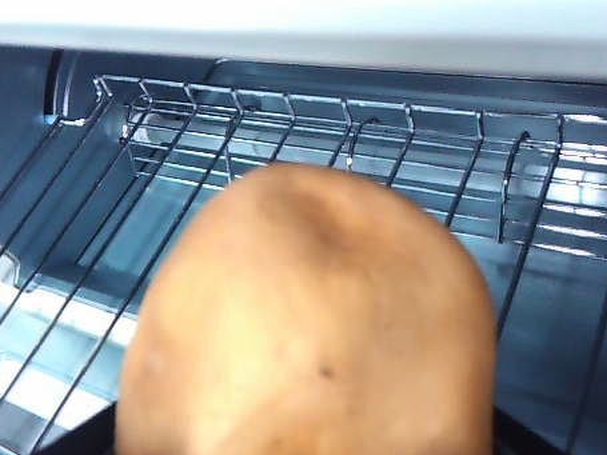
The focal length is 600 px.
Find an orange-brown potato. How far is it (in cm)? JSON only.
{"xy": [306, 402], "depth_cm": 7.5}
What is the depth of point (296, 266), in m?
0.08
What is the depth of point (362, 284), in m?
0.08
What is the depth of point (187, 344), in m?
0.08
